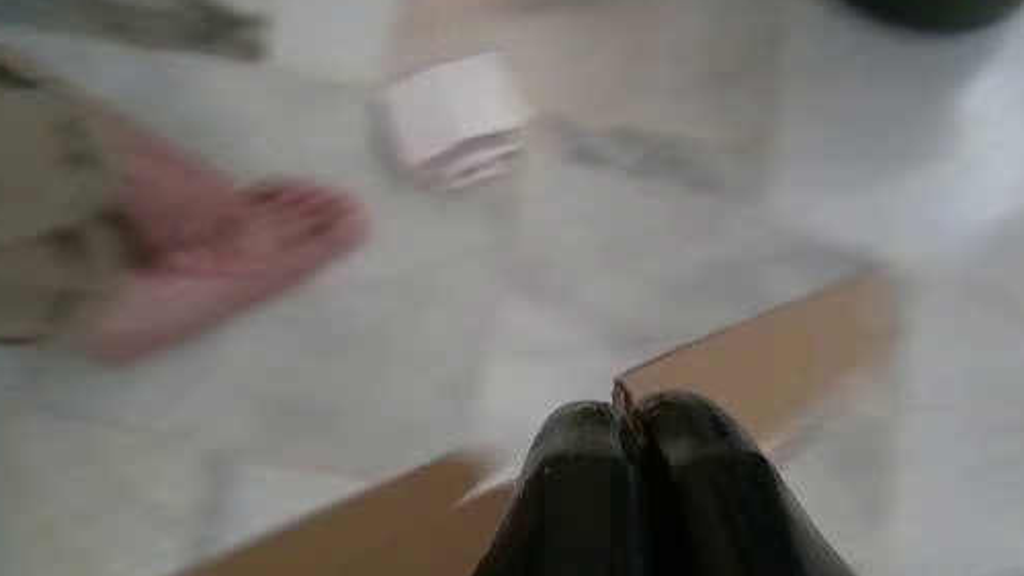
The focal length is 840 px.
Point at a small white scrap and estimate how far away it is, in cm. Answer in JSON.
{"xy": [459, 115], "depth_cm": 69.5}
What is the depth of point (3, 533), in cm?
82.8
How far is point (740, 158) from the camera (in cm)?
69.6
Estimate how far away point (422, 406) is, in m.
0.693
